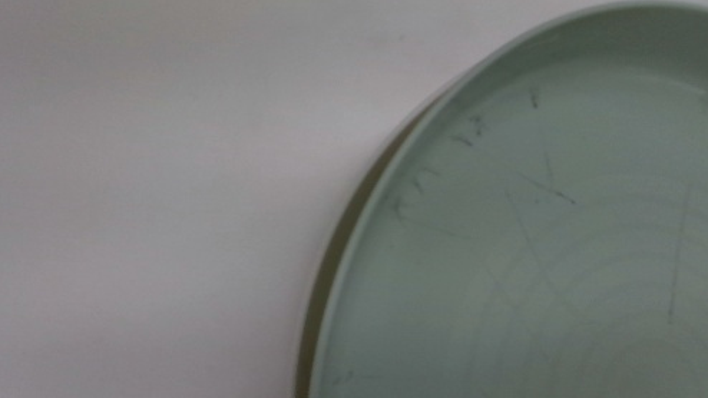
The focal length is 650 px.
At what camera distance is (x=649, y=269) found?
15.5 centimetres

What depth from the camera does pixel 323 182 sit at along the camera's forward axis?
154 millimetres

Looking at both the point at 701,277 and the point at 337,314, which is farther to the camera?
the point at 701,277

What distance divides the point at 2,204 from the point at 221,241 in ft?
0.17

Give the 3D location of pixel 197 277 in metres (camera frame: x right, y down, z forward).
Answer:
(-0.037, 0.018, 0.152)

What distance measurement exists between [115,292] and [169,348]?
18mm

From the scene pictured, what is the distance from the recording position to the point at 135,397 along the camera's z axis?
0.15 meters

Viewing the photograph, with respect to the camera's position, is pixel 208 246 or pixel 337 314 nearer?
pixel 337 314

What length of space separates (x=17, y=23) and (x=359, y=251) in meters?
0.10

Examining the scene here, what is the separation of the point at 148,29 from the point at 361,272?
0.254 feet

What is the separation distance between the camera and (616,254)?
0.15 m

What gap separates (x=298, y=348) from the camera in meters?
0.15

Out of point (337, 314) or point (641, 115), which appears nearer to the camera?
point (337, 314)

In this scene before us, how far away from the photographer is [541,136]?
14.7 centimetres

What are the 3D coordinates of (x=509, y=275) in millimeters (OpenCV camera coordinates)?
(34, 17, 143)

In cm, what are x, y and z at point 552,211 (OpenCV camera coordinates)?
(4.4, 0.3, 14.7)

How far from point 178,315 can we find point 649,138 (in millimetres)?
119

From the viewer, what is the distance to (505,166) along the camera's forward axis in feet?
0.47

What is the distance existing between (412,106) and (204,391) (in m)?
0.08

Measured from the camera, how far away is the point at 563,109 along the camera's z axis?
5.91 inches

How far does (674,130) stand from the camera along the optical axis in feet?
0.53
